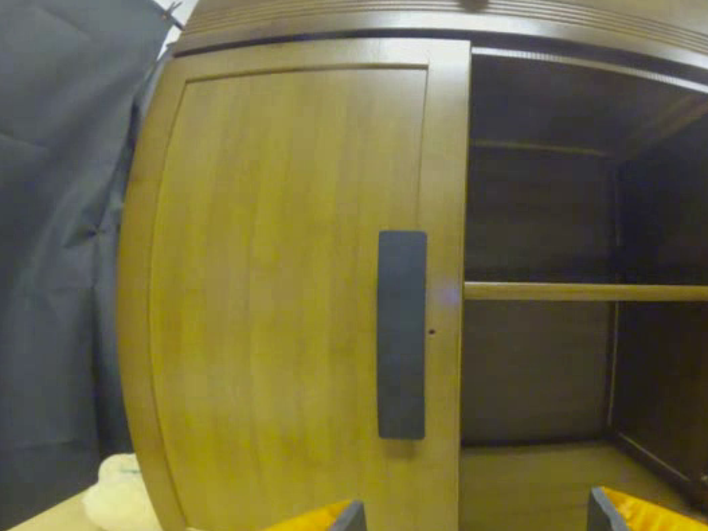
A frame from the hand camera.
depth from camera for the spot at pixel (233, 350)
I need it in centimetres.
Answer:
Roughly 27.9 cm
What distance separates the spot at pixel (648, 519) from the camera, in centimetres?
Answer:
Roughly 8.8 cm
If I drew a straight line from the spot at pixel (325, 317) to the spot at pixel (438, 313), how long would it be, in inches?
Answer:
Roughly 2.8 in
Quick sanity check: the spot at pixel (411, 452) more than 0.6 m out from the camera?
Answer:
No
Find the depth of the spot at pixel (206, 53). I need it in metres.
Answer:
Roughly 0.302 m
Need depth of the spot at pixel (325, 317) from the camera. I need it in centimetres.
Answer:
Roughly 27.2 cm
